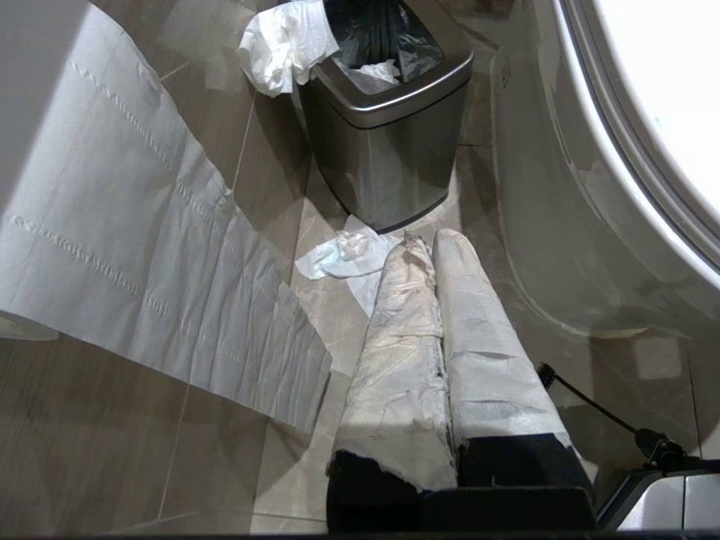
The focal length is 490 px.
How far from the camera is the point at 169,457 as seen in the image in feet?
1.381

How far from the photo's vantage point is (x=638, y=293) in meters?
0.435

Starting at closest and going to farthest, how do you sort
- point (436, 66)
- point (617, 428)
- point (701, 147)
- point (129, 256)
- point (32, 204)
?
point (32, 204)
point (129, 256)
point (701, 147)
point (436, 66)
point (617, 428)

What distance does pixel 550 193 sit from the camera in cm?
56.1

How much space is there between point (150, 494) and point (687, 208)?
450mm

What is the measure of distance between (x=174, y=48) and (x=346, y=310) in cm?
45.3

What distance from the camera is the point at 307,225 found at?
2.674 feet

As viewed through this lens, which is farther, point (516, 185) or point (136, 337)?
point (516, 185)

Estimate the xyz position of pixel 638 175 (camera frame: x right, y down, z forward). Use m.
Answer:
(0.196, -0.066, 0.328)

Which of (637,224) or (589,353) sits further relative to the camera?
(589,353)

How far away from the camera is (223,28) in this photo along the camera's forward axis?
1.527 feet

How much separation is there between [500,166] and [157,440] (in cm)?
65.2

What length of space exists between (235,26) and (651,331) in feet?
2.218

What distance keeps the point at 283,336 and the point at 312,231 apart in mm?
432

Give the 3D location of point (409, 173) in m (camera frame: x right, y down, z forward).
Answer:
(0.069, -0.130, 0.658)

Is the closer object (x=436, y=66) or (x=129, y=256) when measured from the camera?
(x=129, y=256)

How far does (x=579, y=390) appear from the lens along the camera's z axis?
662 mm

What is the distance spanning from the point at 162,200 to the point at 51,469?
193 millimetres

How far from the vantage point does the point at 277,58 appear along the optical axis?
0.544 meters

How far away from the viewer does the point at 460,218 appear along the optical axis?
800mm

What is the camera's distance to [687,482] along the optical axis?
1.312ft

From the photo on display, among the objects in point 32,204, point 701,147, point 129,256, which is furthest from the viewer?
point 701,147

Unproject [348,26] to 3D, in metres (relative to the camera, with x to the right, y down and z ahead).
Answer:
(-0.015, -0.330, 0.659)
